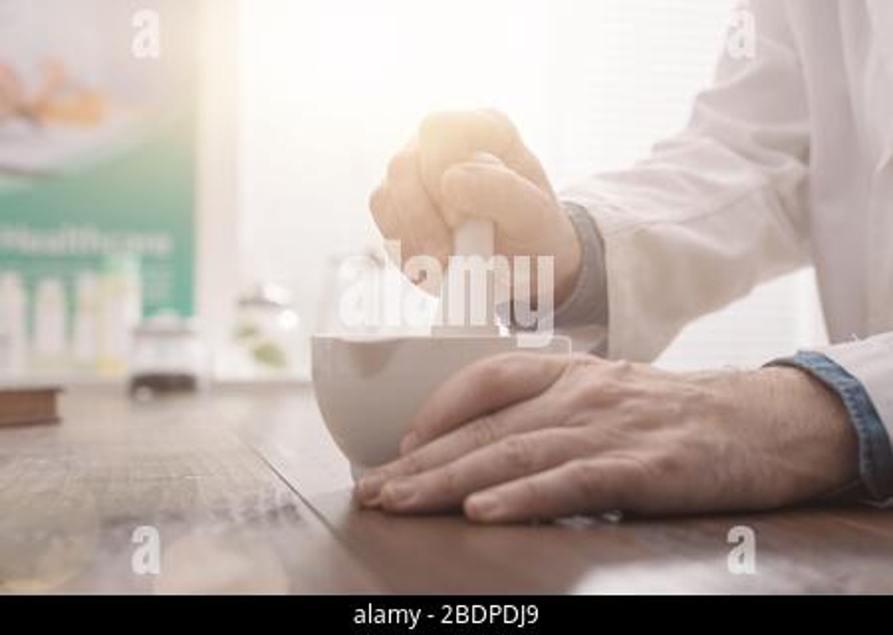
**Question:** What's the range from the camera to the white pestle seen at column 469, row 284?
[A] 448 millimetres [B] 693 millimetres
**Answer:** B

